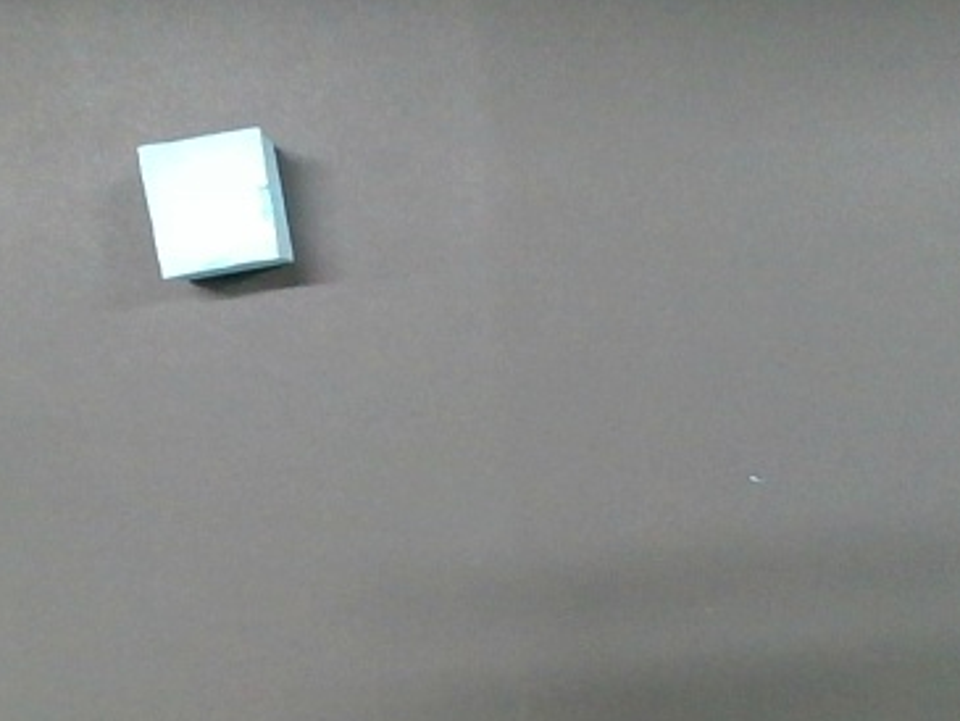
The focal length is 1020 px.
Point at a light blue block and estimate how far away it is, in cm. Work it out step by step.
Position in the image: (214, 206)
Endpoints: (204, 136), (227, 274)
Size in the image = sqrt((227 - 204)**2 + (274 - 136)**2) = 140 px
True size ~ 6.5 cm
Distance from the camera = focal length * true size / size in the image = 1020 * 6.5 / 140 = 47.4 cm
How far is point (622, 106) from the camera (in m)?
0.531
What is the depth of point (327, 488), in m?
0.566
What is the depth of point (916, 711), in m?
0.591
